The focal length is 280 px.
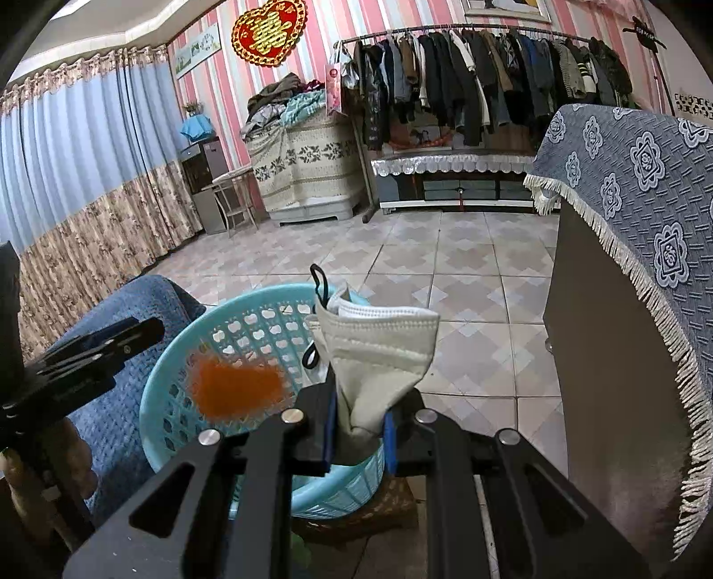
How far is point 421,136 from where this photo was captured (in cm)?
186.6

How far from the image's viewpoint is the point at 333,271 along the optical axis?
1402 millimetres

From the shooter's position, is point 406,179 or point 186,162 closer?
point 406,179

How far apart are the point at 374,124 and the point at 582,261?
56.70 inches

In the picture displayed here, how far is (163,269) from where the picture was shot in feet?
7.157

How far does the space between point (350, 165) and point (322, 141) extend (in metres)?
0.289

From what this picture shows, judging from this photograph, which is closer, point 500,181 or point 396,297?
point 396,297

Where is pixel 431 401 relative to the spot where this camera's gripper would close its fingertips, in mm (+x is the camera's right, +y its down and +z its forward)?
(203, 265, 568)

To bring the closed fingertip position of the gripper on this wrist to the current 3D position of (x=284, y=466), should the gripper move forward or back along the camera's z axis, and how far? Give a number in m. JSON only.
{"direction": "back", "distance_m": 0.073}

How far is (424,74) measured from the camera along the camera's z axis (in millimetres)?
1187

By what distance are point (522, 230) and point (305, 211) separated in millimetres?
1553

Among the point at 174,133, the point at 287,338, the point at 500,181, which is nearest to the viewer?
the point at 287,338

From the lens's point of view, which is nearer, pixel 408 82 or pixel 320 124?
pixel 408 82

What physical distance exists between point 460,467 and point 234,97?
3071mm

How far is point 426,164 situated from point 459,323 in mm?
1224

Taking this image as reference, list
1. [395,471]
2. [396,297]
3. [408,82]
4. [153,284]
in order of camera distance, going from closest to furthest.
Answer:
1. [395,471]
2. [153,284]
3. [396,297]
4. [408,82]

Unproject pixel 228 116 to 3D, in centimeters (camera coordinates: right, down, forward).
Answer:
(-131.9, -180.2, 217.0)

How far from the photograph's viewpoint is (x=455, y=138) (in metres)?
1.763

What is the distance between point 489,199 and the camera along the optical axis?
5.430 ft

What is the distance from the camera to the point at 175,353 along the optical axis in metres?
0.253

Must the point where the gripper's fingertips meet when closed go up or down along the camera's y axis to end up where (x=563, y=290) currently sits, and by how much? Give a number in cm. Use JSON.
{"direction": "up", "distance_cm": 4.2}

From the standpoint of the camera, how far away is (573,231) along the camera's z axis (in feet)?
1.547

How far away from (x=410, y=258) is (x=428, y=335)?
130.4 cm

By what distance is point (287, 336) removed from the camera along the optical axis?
34.0 centimetres

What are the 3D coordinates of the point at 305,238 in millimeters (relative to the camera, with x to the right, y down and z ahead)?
(-360, -371, 1860)

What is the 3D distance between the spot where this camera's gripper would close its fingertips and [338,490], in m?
0.080

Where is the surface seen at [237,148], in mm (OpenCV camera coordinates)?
(-1241, -1489, 2377)
